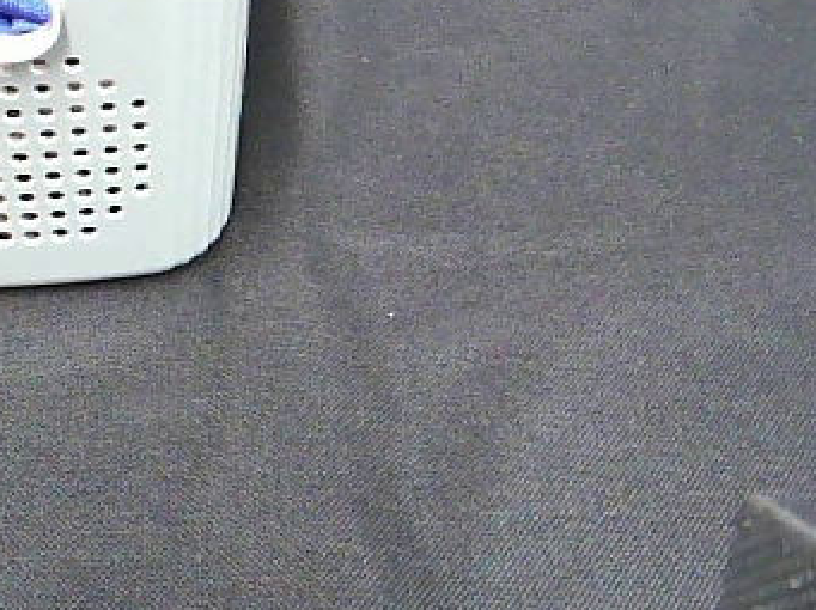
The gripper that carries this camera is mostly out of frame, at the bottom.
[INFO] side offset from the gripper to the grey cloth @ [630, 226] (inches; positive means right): 6.0
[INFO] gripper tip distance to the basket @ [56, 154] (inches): 11.3
